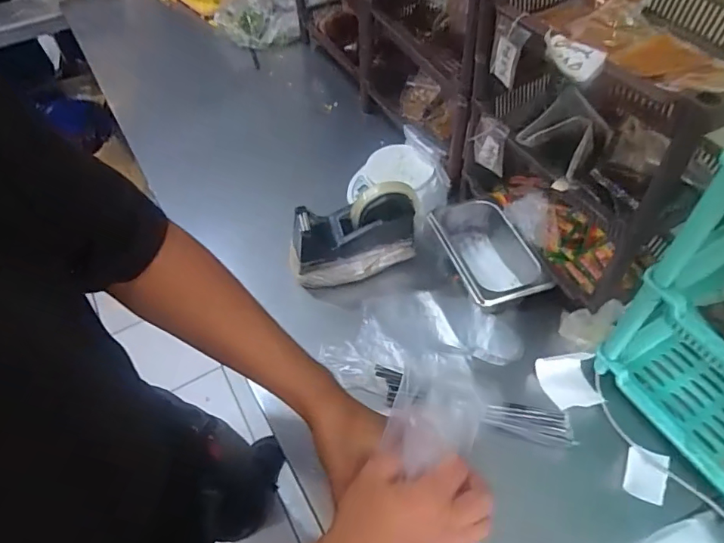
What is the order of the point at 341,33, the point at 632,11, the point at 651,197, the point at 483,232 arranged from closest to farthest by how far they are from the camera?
the point at 651,197
the point at 632,11
the point at 483,232
the point at 341,33

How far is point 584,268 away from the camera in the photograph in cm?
65.3

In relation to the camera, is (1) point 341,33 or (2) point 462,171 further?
(1) point 341,33

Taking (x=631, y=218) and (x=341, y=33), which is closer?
(x=631, y=218)

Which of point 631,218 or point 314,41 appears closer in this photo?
point 631,218

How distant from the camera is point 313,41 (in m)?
1.083

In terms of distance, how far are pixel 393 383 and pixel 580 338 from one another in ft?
0.769

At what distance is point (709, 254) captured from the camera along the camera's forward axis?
0.487 m

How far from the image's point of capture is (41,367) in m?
0.537

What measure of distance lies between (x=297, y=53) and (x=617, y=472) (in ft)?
3.298

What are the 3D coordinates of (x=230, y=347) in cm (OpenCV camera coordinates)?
(-11.8, 6.8, 45.0)

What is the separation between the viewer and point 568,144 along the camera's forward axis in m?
0.557

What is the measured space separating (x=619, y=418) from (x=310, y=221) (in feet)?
1.415

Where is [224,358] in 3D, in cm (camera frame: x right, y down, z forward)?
(-12.4, 7.8, 45.1)

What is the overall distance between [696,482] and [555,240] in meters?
0.331

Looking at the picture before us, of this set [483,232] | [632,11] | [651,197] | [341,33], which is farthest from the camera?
[341,33]

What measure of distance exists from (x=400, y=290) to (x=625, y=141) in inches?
12.84

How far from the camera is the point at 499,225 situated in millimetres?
707

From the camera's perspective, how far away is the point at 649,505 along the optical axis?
0.507 meters

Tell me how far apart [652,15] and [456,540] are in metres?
0.569

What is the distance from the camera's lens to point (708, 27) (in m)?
0.517

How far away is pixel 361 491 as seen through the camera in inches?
15.57

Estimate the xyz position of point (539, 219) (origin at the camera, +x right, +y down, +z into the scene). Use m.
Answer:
(0.246, -0.072, 0.694)
